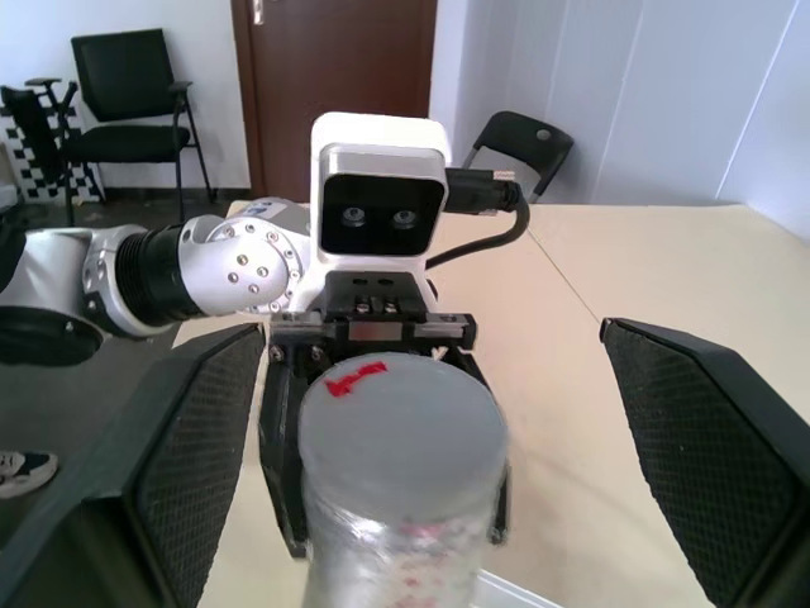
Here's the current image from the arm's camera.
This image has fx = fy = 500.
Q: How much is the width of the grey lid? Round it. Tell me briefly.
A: Best guess: 0.04 m.
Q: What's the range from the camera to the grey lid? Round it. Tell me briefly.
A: I'd estimate 0.10 m.
